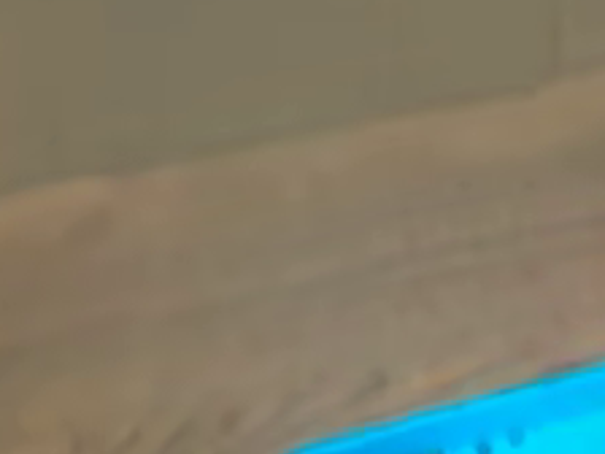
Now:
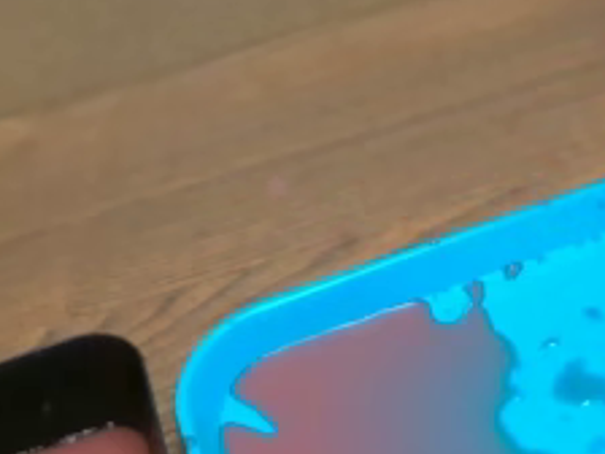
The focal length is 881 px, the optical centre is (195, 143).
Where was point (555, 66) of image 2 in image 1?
[574, 211]
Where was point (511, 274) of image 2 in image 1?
[514, 441]
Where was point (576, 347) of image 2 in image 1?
out of view
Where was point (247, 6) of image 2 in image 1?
[306, 96]
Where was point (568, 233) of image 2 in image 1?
[564, 409]
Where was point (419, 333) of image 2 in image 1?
out of view
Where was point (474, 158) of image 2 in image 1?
[494, 305]
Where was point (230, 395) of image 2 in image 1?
out of view
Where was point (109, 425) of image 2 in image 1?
out of view
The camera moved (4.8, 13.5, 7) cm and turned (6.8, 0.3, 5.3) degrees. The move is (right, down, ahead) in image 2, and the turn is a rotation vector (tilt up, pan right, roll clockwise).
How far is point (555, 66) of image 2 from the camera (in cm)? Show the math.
Same point in image 1: (574, 211)
Lens distortion: small
With the camera's turn undone = (574, 211) rotated by (-6.8, -0.3, -5.3) degrees = (583, 281)
Shift in y = 281 - 66 = 215 px
Pixels from centre = 281 - 143 = 138 px
Depth = (focal length * move down - pixels from centre * move ahead) / shift = (881 * 13.5 - 138 * 7) / 215 = (11893.5 - 966) / 215 = 10927.5 / 215 = 50.8 cm
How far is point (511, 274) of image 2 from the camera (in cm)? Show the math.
Same point in image 1: (514, 441)
Lens distortion: small
With the camera's turn undone = (514, 441) rotated by (-6.8, -0.3, -5.3) degrees = (556, 529)
Shift in y = 529 - 274 = 255 px
Pixels from centre = 529 - 143 = 386 px
Depth = (focal length * move down - pixels from centre * move ahead) / shift = (881 * 13.5 - 386 * 7) / 255 = (11893.5 - 2702) / 255 = 9191.5 / 255 = 36.0 cm
